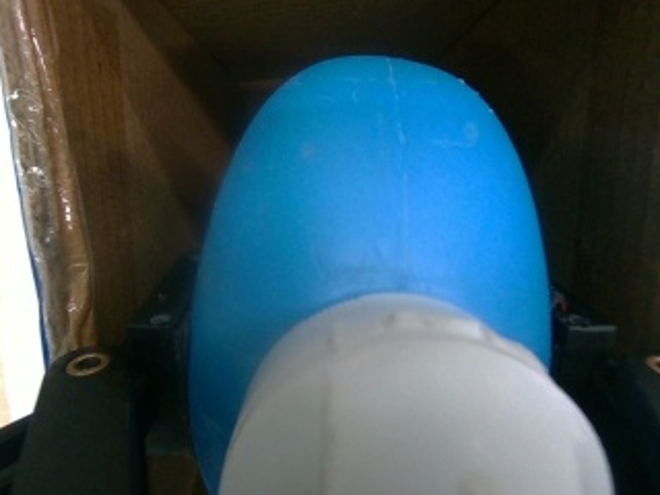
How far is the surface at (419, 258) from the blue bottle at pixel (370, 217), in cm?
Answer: 1.0 cm.
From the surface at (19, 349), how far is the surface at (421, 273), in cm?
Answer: 26.3 cm.
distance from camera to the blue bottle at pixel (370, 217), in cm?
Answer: 7.0 cm.
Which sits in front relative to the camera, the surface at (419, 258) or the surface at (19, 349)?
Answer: The surface at (419, 258).
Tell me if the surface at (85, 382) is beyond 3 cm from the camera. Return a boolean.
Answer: True
